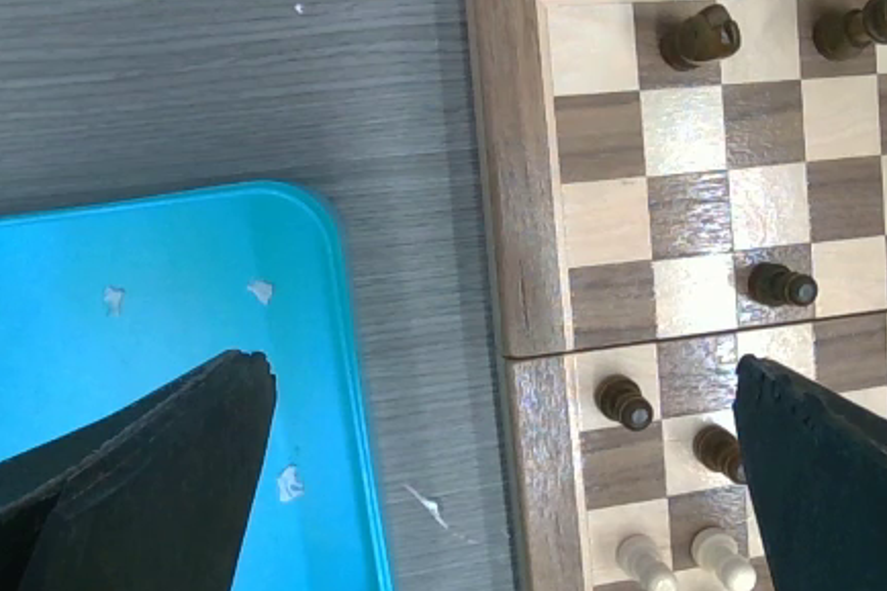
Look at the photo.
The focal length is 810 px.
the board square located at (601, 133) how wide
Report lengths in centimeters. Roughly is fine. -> 3 centimeters
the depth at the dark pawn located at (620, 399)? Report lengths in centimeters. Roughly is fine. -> 28 centimeters
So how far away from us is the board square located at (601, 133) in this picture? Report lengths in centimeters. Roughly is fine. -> 28 centimeters
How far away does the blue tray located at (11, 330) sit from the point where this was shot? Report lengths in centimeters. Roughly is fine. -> 27 centimeters
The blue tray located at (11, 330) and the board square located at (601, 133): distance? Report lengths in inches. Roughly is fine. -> 8 inches
